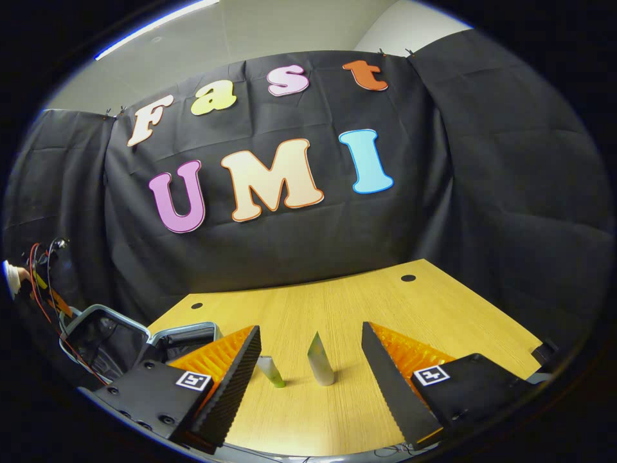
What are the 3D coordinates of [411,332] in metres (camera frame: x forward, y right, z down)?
(0.397, 0.249, 0.274)

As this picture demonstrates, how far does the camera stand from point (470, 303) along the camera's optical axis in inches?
15.99

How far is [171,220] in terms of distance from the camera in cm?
78.4

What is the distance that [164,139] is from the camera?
74.5 cm

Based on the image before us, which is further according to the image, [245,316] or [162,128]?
[162,128]

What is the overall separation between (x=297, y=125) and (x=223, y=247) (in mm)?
665

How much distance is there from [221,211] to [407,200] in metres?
0.768

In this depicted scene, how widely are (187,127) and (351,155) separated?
782 millimetres

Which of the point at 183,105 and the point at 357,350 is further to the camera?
the point at 183,105

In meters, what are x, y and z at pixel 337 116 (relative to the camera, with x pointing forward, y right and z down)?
(0.760, 0.125, -0.567)

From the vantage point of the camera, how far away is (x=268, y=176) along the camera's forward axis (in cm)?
78.4

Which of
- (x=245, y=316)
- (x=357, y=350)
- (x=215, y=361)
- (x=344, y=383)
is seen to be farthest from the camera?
(x=245, y=316)

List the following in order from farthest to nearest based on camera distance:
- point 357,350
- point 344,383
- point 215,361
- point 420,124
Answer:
point 420,124 → point 357,350 → point 344,383 → point 215,361

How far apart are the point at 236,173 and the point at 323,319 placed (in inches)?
27.13

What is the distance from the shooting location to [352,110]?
0.754 meters

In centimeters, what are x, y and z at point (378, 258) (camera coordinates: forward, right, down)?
(82.7, 29.5, 12.5)

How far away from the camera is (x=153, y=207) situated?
781 mm

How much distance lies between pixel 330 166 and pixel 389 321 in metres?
0.658

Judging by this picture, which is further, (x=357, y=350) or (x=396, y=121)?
(x=396, y=121)

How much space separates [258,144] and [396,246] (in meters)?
0.757

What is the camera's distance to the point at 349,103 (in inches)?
29.55

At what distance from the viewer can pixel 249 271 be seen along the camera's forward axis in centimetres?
83.9

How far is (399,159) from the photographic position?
0.760 m
